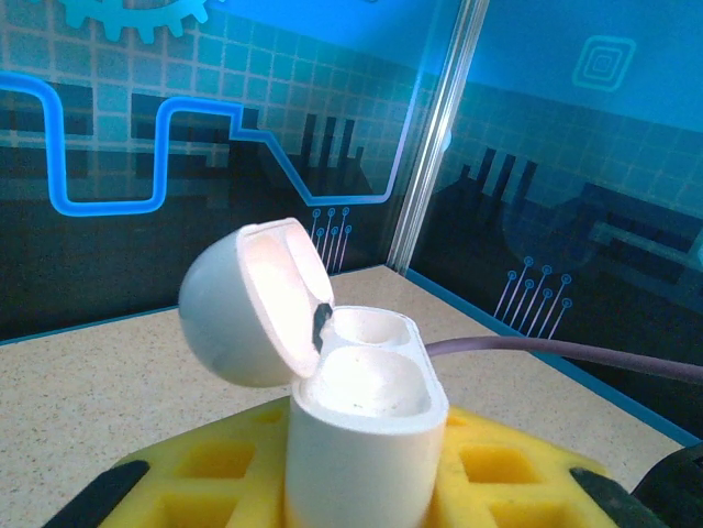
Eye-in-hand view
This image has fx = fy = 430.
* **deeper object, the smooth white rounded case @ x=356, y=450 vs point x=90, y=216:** point x=90, y=216
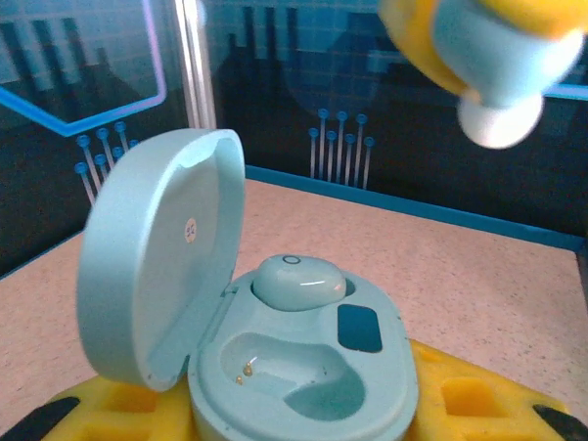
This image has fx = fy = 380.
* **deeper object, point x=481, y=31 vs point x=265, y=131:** point x=265, y=131
